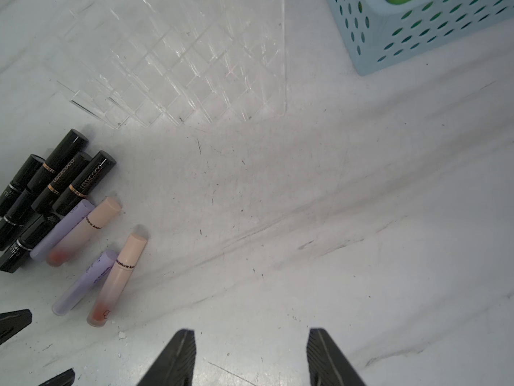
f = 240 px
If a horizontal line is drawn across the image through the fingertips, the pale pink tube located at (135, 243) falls above it.
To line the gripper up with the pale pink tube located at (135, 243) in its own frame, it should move 0.121 m to the left and 0.060 m down.
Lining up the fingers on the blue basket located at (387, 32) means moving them 0.105 m to the right and 0.114 m up.
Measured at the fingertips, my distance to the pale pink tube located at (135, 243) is 0.199 m.
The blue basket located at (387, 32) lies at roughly 0.189 m from the camera.
